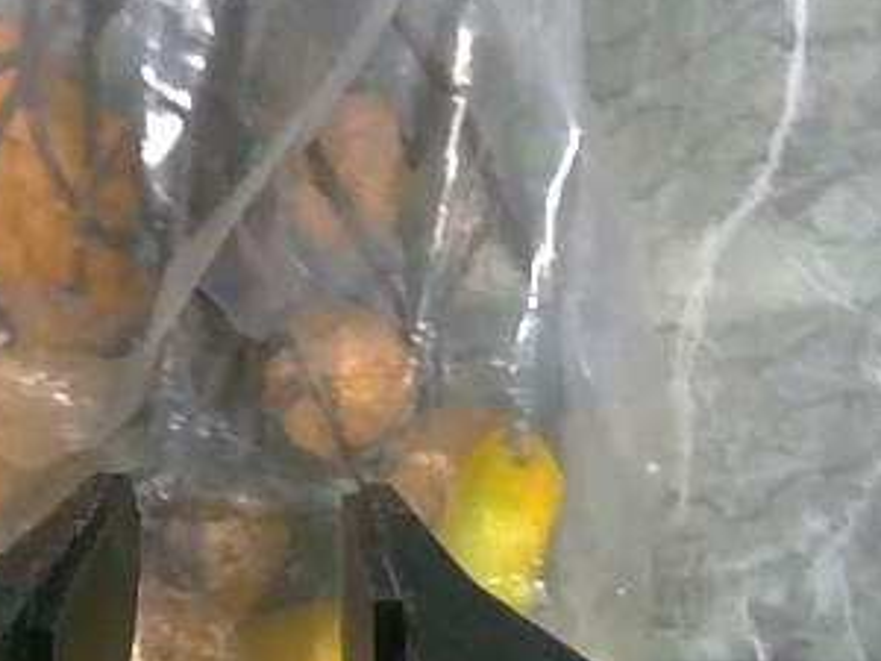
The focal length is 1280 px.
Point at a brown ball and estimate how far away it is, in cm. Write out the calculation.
Position in the image: (342, 368)
Opposite edges: (339, 304), (339, 456)
Span in the image = 456 - 304 = 152 px
Actual span ≈ 2.0 cm
Depth = focal length · actual span / span in the image = 1280 · 2.0 / 152 = 16.8 cm
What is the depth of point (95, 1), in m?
0.171
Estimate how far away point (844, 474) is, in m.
0.179
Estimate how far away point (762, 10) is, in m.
0.157
